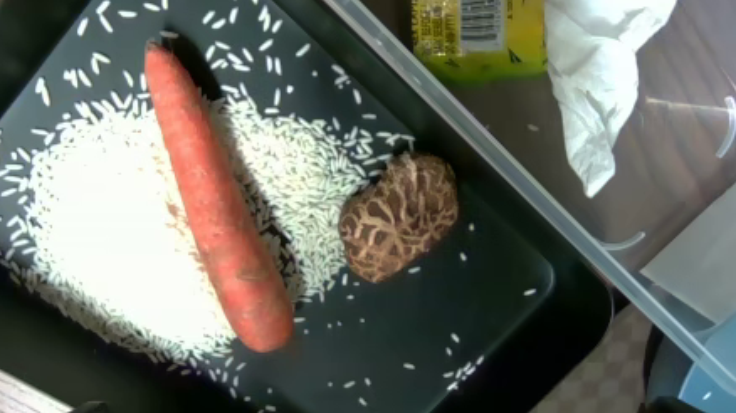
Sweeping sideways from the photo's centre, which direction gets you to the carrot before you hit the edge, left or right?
left
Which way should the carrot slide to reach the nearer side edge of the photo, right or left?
left
